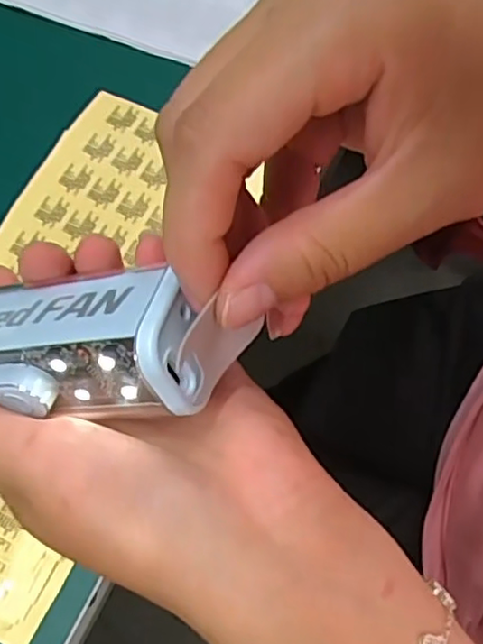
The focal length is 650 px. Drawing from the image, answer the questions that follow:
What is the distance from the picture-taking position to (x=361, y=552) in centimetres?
15.9

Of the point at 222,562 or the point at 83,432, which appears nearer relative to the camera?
the point at 222,562

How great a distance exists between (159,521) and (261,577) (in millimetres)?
27

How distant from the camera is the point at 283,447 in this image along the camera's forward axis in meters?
0.166

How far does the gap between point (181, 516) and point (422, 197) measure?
3.64 inches

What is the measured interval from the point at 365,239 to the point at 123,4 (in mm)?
291

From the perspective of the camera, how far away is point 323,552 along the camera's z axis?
0.153 m

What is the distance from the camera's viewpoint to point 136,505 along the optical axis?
14.7 centimetres

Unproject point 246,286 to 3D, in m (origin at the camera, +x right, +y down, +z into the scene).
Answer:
(0.001, -0.007, 0.153)

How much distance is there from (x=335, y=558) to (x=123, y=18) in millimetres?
329

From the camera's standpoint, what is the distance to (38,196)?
1.088ft

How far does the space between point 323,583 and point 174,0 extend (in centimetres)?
34.1

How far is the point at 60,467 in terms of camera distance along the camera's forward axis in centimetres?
15.6

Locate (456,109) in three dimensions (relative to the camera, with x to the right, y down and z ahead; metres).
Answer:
(0.047, -0.045, 0.144)

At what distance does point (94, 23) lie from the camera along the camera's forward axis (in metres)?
0.378

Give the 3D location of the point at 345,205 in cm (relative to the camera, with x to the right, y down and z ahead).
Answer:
(2.4, -2.6, 15.3)

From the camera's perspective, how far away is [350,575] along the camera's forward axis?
0.505ft

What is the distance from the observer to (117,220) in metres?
0.326
